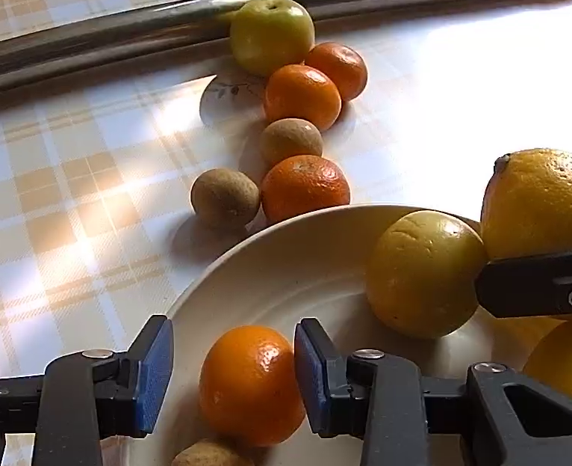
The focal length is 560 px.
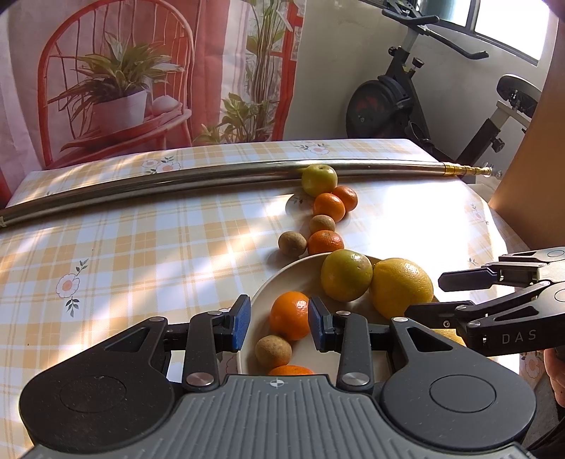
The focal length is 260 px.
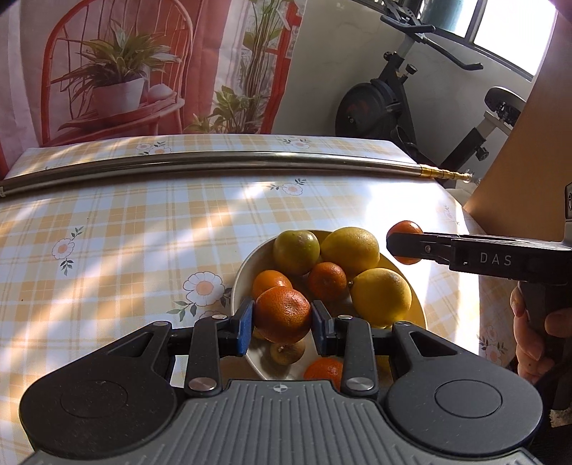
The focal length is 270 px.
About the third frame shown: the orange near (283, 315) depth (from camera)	0.133 meters.
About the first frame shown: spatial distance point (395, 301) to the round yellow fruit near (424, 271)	0.015 meters.
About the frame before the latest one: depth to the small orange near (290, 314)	0.189 meters.
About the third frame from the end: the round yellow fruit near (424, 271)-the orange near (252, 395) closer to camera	The orange.
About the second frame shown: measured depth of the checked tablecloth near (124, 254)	0.247 meters.
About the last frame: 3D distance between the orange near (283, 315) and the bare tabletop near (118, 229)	0.239 meters.
